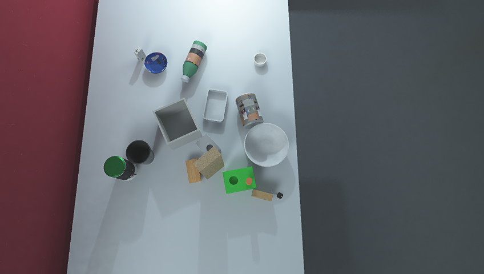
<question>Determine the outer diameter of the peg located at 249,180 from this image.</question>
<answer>Roughly 2.0 cm.</answer>
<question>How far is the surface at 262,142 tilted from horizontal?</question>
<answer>Roughly 0 degrees.</answer>
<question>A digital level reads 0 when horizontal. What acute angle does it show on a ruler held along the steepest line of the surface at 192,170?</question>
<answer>Roughly 0 degrees.</answer>
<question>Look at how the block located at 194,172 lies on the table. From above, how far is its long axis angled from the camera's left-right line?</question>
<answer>Roughly 78 degrees.</answer>
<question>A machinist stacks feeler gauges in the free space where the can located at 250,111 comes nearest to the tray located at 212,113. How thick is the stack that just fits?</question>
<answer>Roughly 3.4 cm.</answer>
